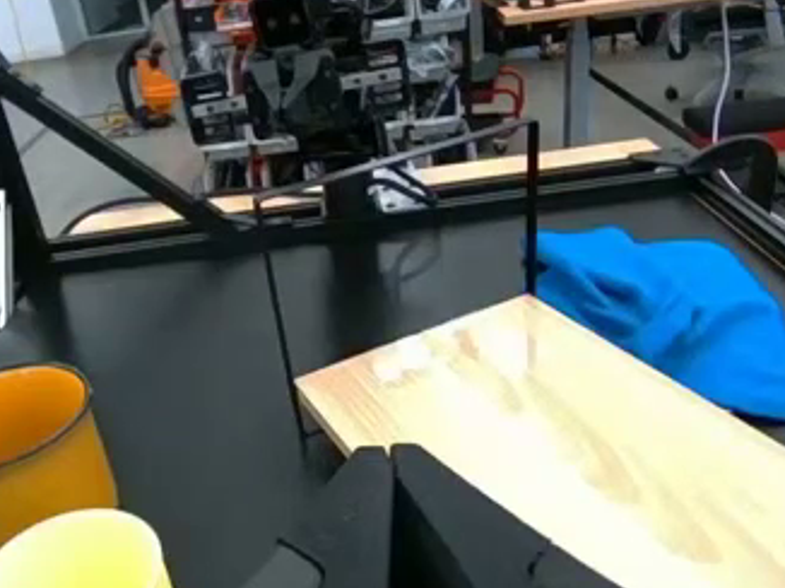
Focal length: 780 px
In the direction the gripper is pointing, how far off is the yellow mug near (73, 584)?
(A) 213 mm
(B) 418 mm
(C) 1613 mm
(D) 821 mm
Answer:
A
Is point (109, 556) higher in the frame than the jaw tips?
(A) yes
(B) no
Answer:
B
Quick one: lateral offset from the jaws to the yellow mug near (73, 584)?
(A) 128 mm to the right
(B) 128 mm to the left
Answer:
B
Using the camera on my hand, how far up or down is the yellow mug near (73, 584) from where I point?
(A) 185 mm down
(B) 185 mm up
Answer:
A
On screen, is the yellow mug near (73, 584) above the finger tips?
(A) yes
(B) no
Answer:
B
